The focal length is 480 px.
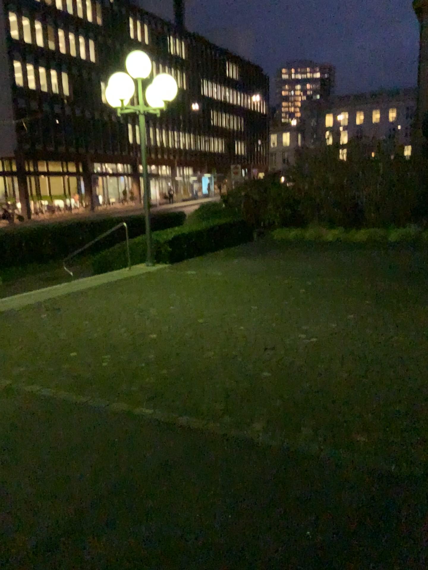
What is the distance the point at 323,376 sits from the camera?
3.80 m

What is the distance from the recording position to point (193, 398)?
11.5 feet

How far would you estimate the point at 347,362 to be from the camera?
4027 mm

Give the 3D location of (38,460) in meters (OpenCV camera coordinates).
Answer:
(-1.03, 1.07, 2.80)

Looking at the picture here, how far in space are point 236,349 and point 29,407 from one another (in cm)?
188

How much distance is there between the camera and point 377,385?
11.8 ft

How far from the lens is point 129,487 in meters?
2.53

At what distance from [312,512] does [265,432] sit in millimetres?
782

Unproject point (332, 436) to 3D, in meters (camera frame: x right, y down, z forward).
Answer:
(0.73, 0.97, 2.93)

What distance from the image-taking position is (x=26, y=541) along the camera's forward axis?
7.12 feet

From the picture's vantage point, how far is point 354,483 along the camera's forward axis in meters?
2.47

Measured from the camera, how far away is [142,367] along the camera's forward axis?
4141 mm

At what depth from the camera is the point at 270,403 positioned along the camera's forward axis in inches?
134

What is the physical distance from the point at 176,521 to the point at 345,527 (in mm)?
784

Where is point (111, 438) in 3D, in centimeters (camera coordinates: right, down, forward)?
(-64, 101, 301)

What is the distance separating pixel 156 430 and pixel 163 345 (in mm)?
1615

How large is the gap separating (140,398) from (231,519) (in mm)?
1462
